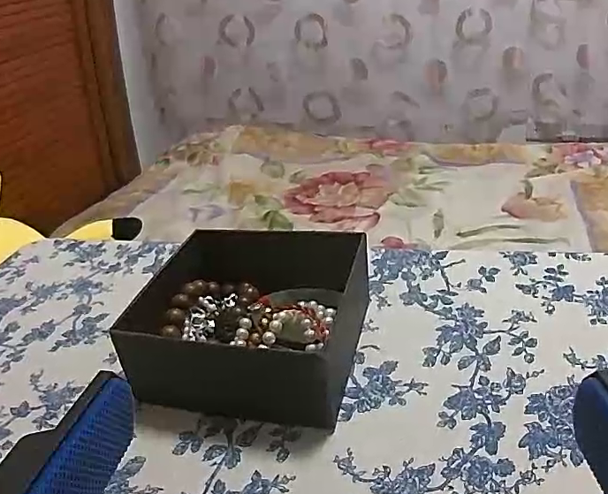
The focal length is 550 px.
distance from camera to point (280, 203)?
Answer:
1.26 m.
how far away is point (467, 171) from the camera in this shot
Answer:
1.32 m.
How much distance separates the camera from point (66, 52)?
Answer:
1.25 m.
Point (191, 305): less than 0.2 m from camera?
Answer:
No.
How long would a straight line from point (280, 203) to point (191, 305) be?
Answer:
0.90 m.
